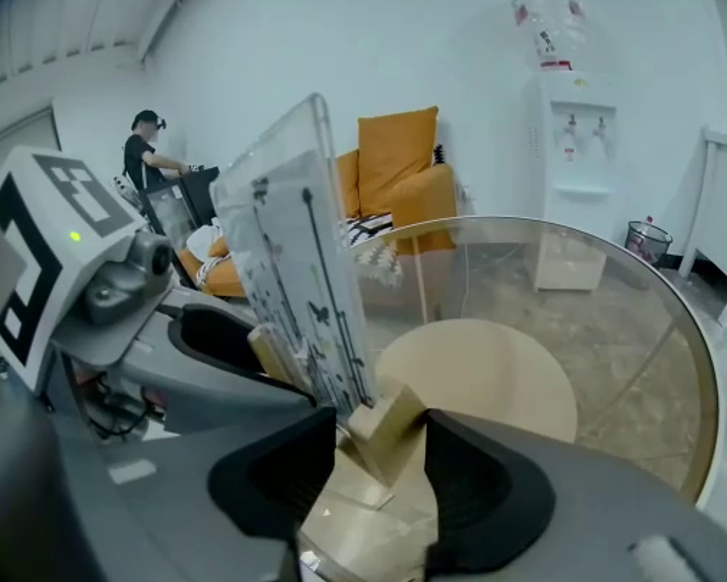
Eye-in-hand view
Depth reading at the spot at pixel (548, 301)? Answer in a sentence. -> The spot at pixel (548, 301) has a depth from the camera of 0.362 m.
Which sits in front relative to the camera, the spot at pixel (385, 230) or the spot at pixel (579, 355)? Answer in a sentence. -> The nearer to the camera, of the spot at pixel (385, 230) and the spot at pixel (579, 355), is the spot at pixel (579, 355).
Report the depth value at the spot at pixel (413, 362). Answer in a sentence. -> The spot at pixel (413, 362) appears at a camera distance of 0.470 m.
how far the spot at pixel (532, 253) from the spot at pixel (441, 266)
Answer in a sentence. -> Taking depth into account, the spot at pixel (532, 253) and the spot at pixel (441, 266) are 0.211 m apart.
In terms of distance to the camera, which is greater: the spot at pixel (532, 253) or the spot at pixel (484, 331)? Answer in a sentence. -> In terms of distance to the camera, between the spot at pixel (532, 253) and the spot at pixel (484, 331) the larger belongs to the spot at pixel (484, 331).
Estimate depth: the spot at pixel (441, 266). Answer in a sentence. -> The camera's distance to the spot at pixel (441, 266) comes out to 0.517 m.
